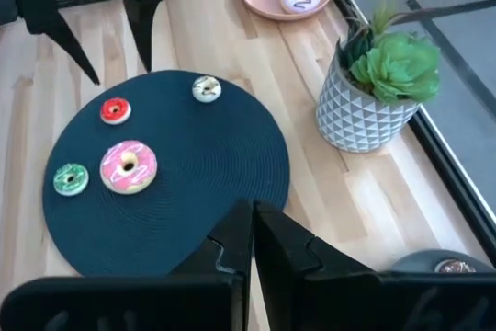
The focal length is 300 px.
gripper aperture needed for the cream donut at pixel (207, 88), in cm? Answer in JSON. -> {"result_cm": 4.9}
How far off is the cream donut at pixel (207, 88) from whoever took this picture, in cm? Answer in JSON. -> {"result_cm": 51.0}
